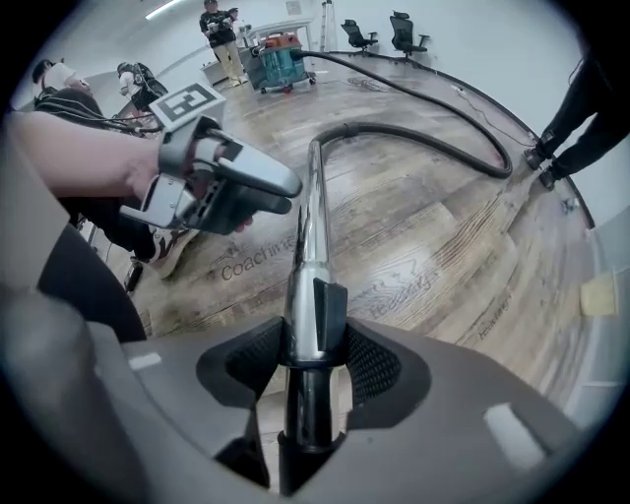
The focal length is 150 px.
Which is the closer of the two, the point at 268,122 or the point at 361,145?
the point at 361,145

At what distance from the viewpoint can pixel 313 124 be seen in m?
0.497

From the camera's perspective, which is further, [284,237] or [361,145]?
[361,145]

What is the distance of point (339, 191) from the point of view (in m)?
0.356

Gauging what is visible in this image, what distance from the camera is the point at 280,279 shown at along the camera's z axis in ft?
0.976

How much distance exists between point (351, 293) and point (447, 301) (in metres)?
0.205

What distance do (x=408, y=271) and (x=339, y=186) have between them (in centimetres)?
25.4

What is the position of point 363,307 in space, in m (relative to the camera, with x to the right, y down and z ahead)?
(0.090, 0.111, 0.261)

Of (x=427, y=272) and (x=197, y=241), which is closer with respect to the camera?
(x=427, y=272)

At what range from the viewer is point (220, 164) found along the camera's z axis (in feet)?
0.375

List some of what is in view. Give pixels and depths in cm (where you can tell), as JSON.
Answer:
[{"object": "metal tube", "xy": [312, 222]}, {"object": "floor", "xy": [422, 266], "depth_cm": 27.0}, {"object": "vacuum cleaner", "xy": [281, 60]}, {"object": "black hose", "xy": [422, 138], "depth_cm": 38.5}]

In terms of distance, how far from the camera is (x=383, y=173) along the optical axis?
363 mm

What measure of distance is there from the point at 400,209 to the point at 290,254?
271 millimetres

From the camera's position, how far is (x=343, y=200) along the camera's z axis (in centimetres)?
34.5

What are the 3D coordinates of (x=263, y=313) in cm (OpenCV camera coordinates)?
(-10.3, 13.0, 27.5)

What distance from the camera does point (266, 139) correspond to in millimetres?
489

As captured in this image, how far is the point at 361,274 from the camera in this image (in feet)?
0.926

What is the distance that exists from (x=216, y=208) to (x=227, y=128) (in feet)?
2.596
